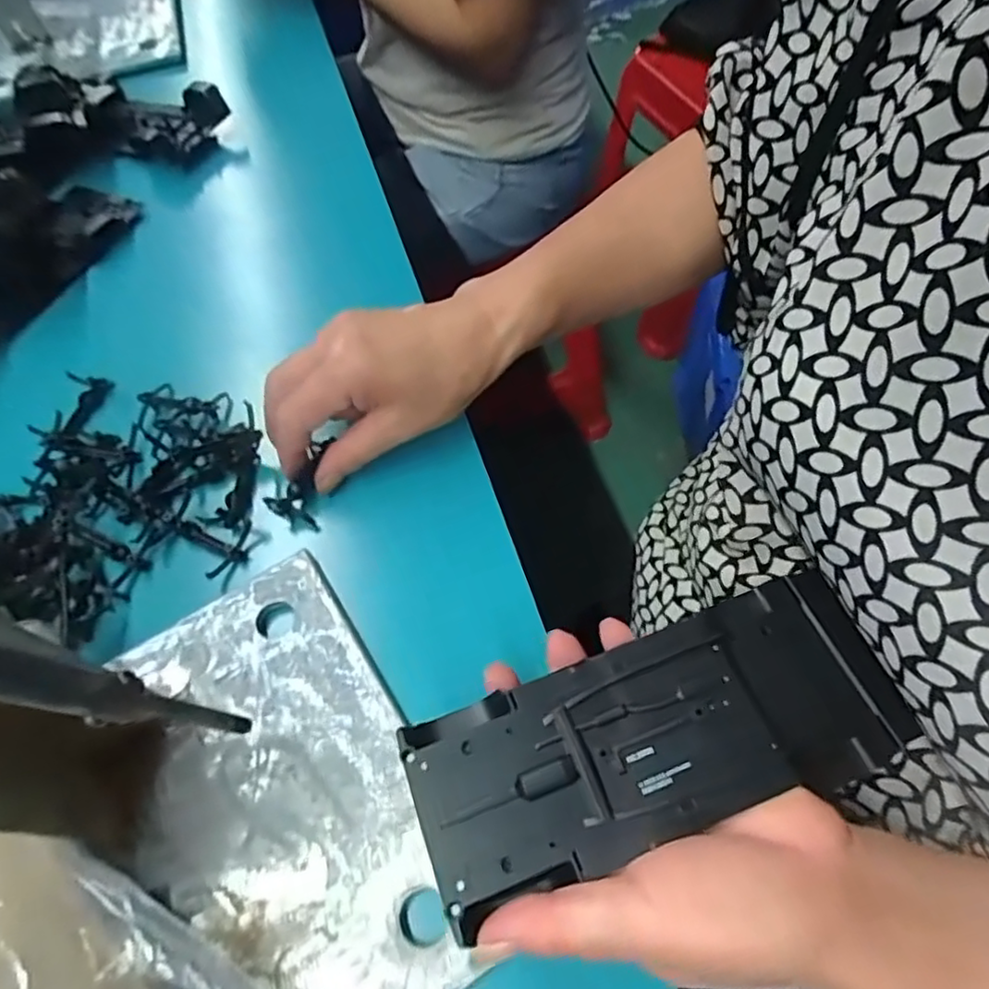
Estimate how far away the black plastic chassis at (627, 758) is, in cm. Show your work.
Edge pixels: (426, 848), (878, 661)
True size ≈ 18.4 cm
Size in pixels = √((878 − 426)² + (848 − 661)²) = 489 px
Focal length ≈ 640 px
Distance from the camera = focal length × true size / size in pixels = 640 × 18.4 / 489 = 24.1 cm
